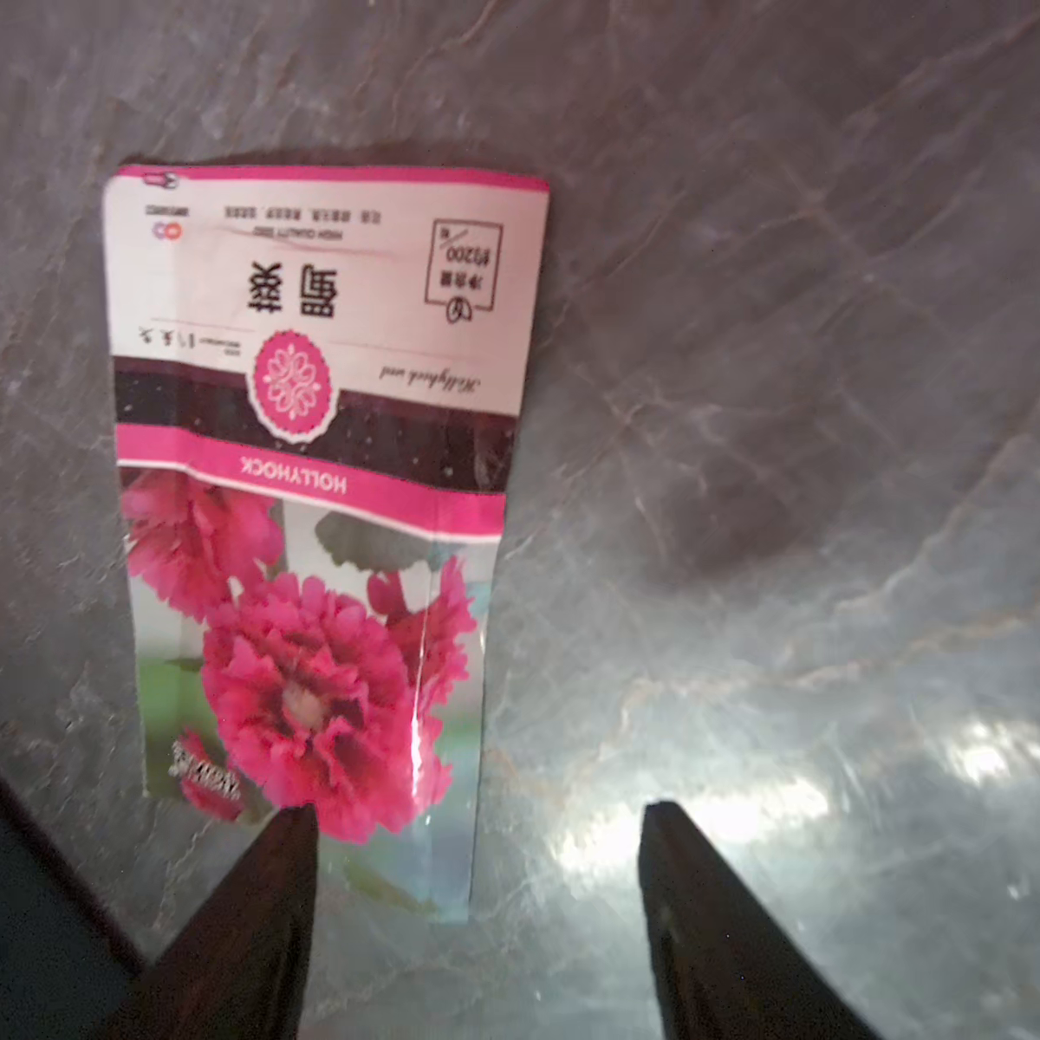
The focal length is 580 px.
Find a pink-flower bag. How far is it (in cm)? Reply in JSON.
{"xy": [321, 301], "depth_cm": 13.3}
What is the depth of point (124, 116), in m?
0.143
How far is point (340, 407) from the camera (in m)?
0.137
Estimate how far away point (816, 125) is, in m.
0.098
